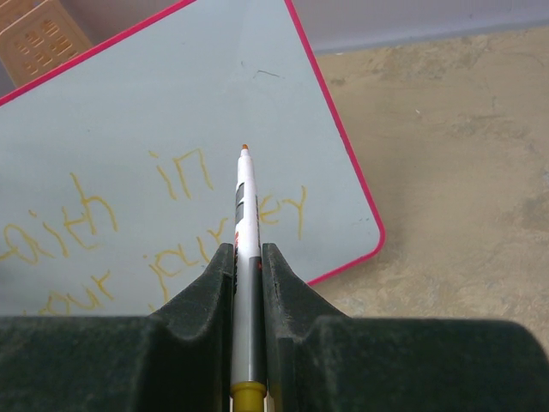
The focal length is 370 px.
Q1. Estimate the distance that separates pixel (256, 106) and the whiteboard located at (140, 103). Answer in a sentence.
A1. Pixel (256, 106) and the whiteboard located at (140, 103) are 105 mm apart.

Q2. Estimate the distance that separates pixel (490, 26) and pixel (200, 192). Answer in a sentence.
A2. Pixel (490, 26) and pixel (200, 192) are 511 mm apart.

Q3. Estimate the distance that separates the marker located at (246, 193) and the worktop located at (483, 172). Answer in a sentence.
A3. The marker located at (246, 193) and the worktop located at (483, 172) are 378 mm apart.

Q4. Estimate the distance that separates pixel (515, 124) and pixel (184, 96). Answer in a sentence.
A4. Pixel (515, 124) and pixel (184, 96) are 393 mm apart.

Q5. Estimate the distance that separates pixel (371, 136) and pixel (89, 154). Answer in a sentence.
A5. Pixel (371, 136) and pixel (89, 154) are 354 mm apart.

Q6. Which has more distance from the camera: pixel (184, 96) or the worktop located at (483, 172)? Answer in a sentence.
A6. Checking the worktop located at (483, 172) against pixel (184, 96), the farther from the camera turns out to be the worktop located at (483, 172).

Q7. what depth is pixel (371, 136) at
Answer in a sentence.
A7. Pixel (371, 136) lies at roughly 516 mm from the camera.

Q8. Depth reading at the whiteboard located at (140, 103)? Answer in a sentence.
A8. The scene depth at the whiteboard located at (140, 103) is 332 mm.

